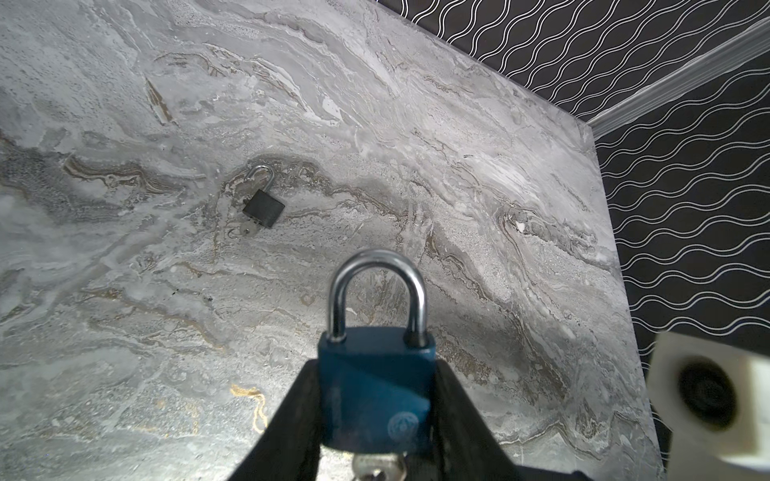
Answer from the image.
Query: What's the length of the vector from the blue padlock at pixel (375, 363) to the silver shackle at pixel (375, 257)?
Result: ~3.0 centimetres
